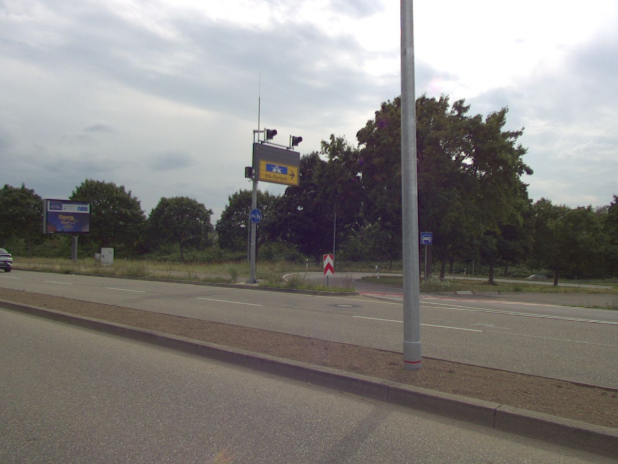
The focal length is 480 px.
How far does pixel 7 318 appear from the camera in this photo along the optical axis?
10.8 meters

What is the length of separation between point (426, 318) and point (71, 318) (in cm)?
758

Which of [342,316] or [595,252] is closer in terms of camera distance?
[342,316]

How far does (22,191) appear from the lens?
72909mm

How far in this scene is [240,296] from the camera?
676 inches

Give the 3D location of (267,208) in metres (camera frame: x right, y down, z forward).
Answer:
(-6.90, -3.75, 79.91)

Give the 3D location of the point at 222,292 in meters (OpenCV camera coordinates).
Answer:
(-3.42, 2.33, 19.28)

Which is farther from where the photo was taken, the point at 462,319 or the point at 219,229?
the point at 219,229

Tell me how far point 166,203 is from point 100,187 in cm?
984

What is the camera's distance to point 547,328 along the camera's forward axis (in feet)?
32.4

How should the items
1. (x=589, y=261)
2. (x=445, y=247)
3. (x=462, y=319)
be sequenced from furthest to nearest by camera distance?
(x=589, y=261) → (x=445, y=247) → (x=462, y=319)

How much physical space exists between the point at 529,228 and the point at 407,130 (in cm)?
5765

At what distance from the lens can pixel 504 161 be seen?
28.3m

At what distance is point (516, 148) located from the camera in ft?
108

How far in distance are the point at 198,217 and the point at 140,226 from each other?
881 centimetres

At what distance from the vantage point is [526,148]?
32.6m

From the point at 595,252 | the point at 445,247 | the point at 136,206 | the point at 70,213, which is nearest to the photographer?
the point at 70,213

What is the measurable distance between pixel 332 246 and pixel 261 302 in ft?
155

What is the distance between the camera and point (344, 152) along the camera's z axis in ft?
108

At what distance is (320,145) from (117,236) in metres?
47.8

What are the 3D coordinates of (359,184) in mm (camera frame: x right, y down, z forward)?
(3462, -3117, 32669)

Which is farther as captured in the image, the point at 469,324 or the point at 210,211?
the point at 210,211

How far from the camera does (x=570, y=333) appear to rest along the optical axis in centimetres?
927
